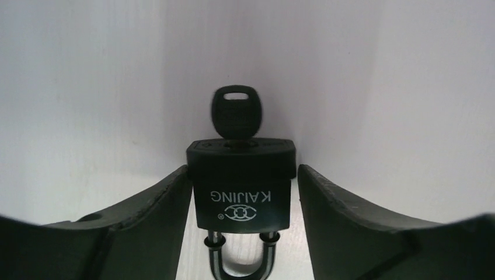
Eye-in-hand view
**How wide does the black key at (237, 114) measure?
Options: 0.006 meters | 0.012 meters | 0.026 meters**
0.026 meters

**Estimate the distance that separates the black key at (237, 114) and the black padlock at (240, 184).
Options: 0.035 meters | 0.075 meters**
0.035 meters

